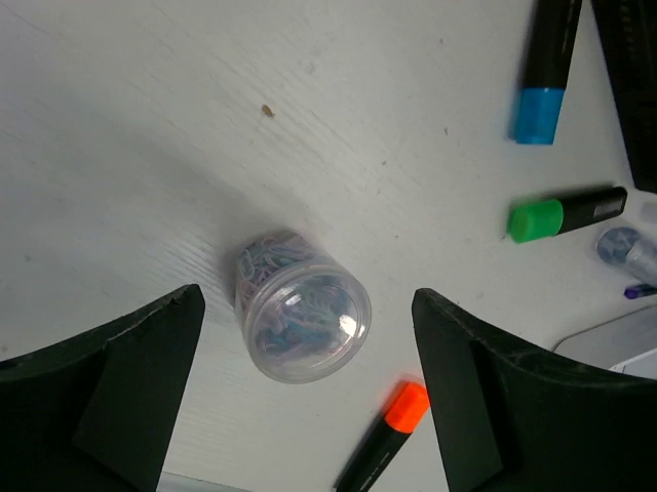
Subtracting the depth of the surface at <192, 429> from that of the orange highlighter at <385, 436> gives 4.8 centimeters.
As far as I can tell, the surface at <31, 95> is 15.7 centimeters from the camera.
Between the surface at <137, 54> and the surface at <209, 385>, the object deeper in the scene is the surface at <209, 385>.
Checking the surface at <411, 245> against the surface at <110, 183>, the one with less depth is the surface at <110, 183>.
The vector from the orange highlighter at <385, 436> to the surface at <192, 429> has a length of 13.6 centimeters.
The camera is separated from the surface at <474, 167> by 25.0 centimeters.
